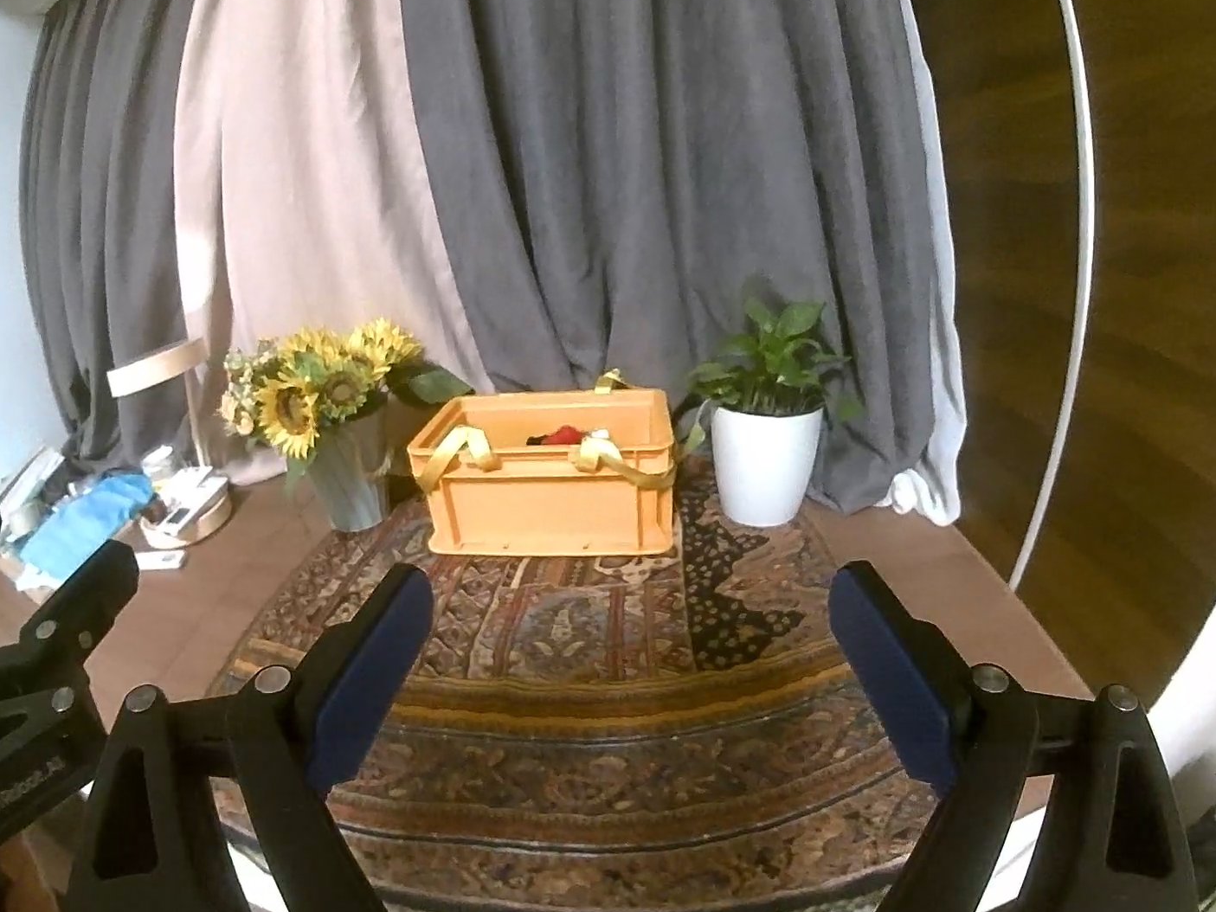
Measured in real life, the narrower of the white pot at (763, 455) and the orange crate at (528, 502) is the white pot.
Measured against the orange crate at (528, 502), the white pot at (763, 455) falls to the right in the image.
Pushing the orange crate at (528, 502) to the patterned cloth at (605, 744) moves it, in depth from the camera, closer
The vertical direction in the picture that takes the patterned cloth at (605, 744) to the orange crate at (528, 502) is up.
The depth of the patterned cloth at (605, 744) relative to the white pot at (763, 455), from the camera's perspective: closer.
Toward the white pot at (763, 455), the patterned cloth at (605, 744) must move in the image in this vertical direction: up.
